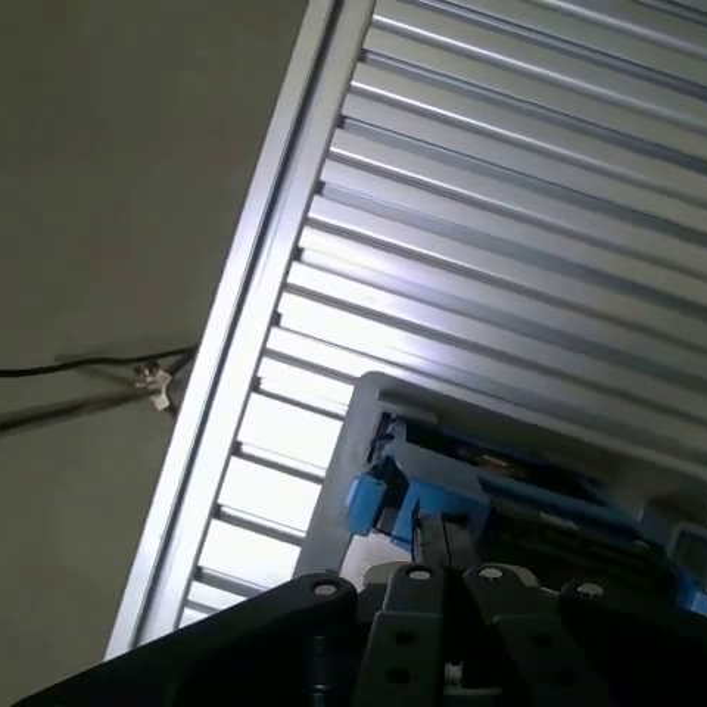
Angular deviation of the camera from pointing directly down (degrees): 6
